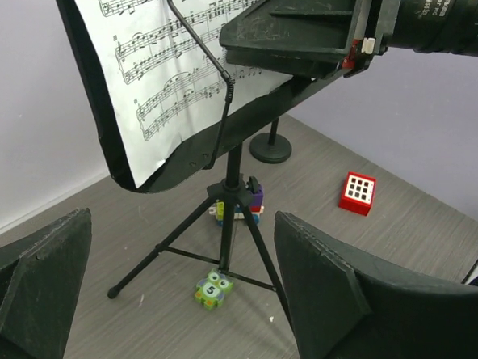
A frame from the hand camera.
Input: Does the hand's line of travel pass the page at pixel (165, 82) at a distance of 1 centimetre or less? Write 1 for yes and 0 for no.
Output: 0
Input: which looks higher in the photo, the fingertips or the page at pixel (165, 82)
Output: the page at pixel (165, 82)
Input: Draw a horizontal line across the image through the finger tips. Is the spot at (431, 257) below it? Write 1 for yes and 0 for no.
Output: 1
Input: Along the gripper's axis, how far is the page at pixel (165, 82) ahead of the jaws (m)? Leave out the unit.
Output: 0.124
